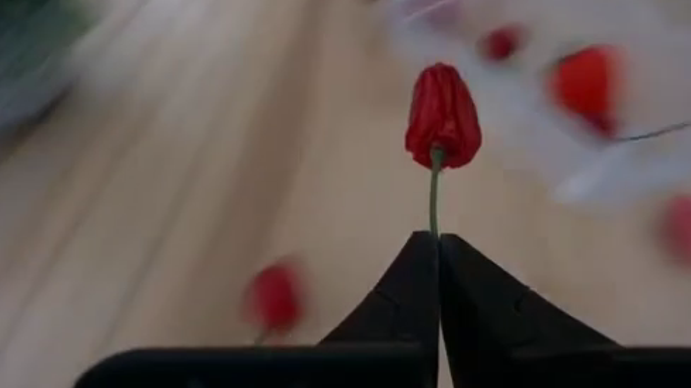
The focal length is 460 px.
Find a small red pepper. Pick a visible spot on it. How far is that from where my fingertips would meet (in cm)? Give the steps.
Where the fingertips would meet: at (435, 259), depth ≈ 11.0 cm
Small red pepper: at (443, 114), depth ≈ 12.5 cm
Forward = object depth - fingertip depth = 12.5 - 11.0 = 1.5 cm
Right of the fingertips ≈ 0.3 cm
Down from the fingertips ≈ -3.7 cm
Straight-line distance = sqrt(forward^2 + right^2 + down^2) = sqrt(1.5^2 + 0.3^2 + (-3.7)^2) = 4.0 cm
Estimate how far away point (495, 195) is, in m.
0.234
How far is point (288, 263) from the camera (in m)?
0.202
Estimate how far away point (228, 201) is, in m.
0.221
